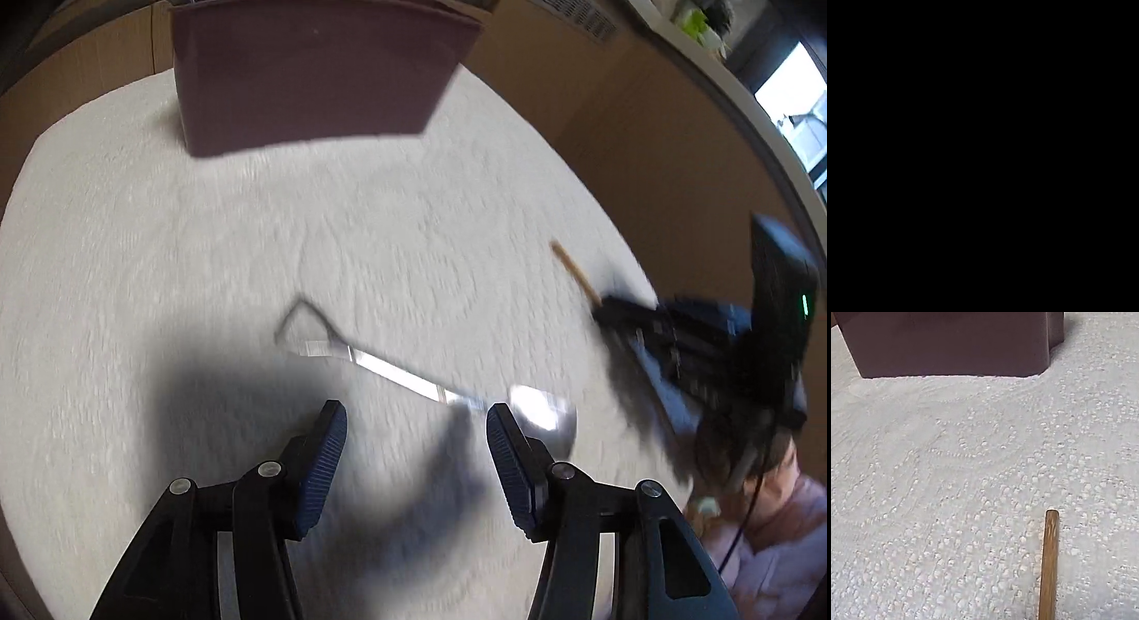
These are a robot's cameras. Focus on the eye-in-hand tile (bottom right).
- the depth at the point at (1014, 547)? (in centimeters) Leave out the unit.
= 15
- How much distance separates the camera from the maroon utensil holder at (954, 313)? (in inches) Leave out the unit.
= 9
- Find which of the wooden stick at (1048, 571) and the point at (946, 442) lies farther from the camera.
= point at (946, 442)
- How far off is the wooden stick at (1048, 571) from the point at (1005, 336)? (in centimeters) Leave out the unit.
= 16
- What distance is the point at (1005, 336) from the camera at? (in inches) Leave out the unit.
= 9
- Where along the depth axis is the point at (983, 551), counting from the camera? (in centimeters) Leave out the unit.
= 15
